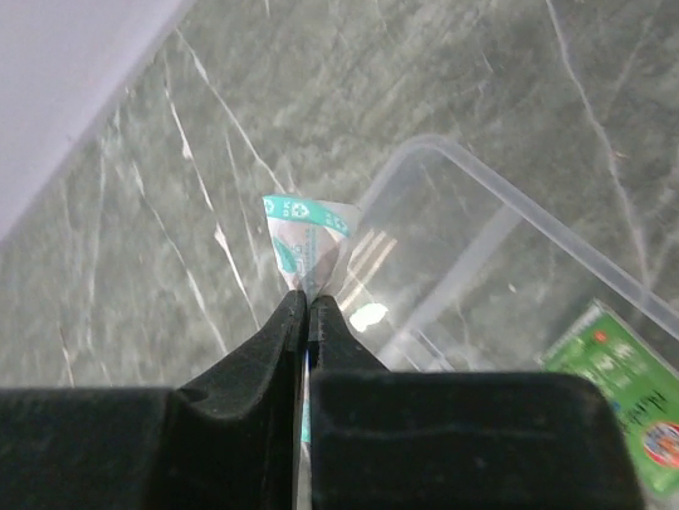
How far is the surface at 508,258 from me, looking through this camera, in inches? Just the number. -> 8.7
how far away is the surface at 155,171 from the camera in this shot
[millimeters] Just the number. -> 369
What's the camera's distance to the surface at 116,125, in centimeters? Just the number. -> 40.2
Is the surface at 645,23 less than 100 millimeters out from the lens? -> no
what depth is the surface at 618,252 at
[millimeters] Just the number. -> 197
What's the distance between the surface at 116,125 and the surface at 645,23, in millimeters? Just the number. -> 370
